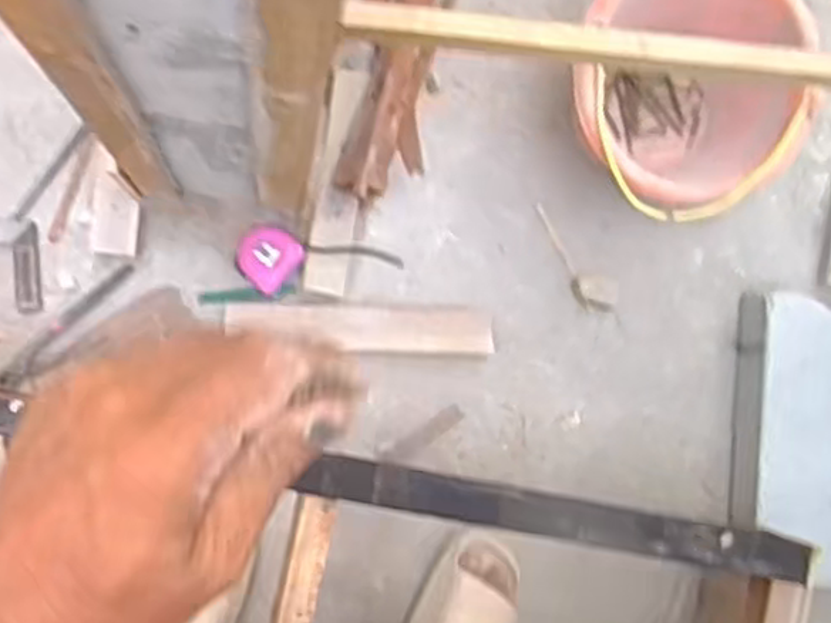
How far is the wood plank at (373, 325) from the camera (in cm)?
126.2
